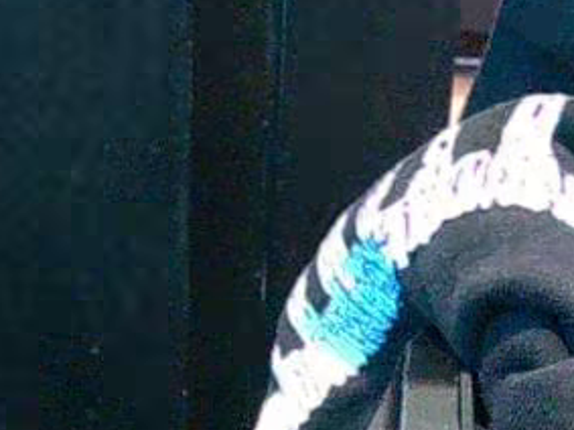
The depth of the point at (110, 47) is 11.9 in.
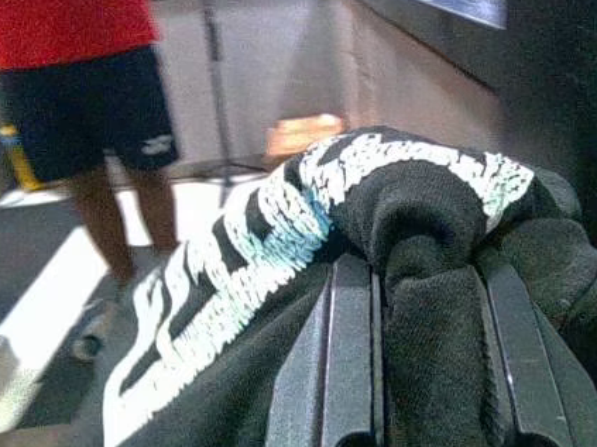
The depth of the point at (494, 443) is 2.9 in.
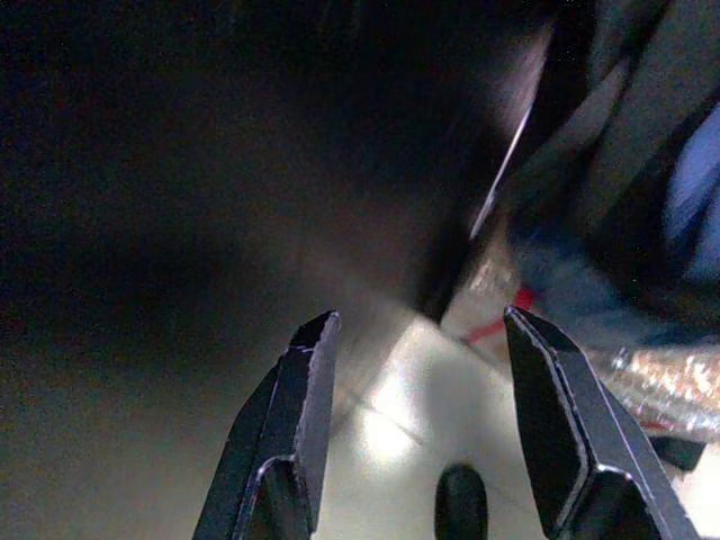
The depth of the point at (626, 88) is 5.0 in.
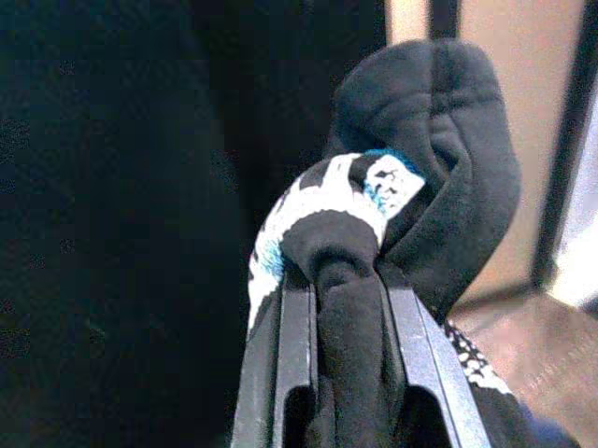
The depth of the point at (544, 350) is 35.2 in.
